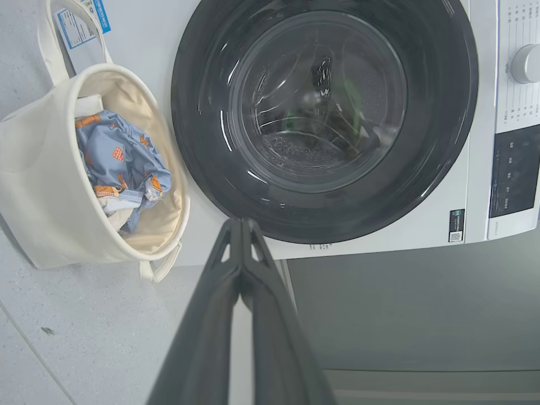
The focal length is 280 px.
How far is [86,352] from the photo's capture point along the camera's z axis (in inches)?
20.39

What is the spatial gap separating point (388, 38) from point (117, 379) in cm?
84.2

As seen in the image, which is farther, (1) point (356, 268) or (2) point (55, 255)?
(1) point (356, 268)

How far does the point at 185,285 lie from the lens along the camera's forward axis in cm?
91.0

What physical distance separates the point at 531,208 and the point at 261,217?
466 mm

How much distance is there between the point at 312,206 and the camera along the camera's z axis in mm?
535

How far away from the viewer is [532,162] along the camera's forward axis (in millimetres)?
448

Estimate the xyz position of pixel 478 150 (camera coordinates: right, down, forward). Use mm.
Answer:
(329, -82, 449)

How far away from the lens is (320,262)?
5.643 feet

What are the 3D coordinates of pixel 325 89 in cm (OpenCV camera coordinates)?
(9.7, -19.6, 48.4)

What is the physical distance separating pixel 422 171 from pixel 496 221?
0.556 ft

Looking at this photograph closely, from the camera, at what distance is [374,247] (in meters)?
0.534

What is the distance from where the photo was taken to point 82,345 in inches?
20.17

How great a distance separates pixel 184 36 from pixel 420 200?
1.526 ft

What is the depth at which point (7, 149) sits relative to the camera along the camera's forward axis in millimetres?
325

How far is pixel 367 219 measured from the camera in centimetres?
50.2

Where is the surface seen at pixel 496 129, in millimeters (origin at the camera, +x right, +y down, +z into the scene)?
(345, -111, 430)

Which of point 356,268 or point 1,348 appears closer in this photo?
point 1,348

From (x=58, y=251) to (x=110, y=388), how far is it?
0.369 meters

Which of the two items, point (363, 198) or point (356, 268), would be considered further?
point (356, 268)

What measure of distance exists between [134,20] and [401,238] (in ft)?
2.029
